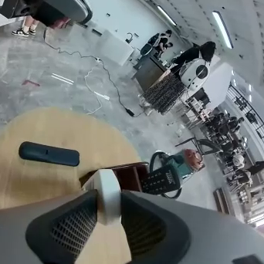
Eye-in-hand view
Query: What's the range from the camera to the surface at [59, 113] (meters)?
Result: 0.337
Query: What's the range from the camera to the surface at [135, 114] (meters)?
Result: 1.802
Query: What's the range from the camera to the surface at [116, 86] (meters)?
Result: 1.931
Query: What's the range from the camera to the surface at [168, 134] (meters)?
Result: 2.289
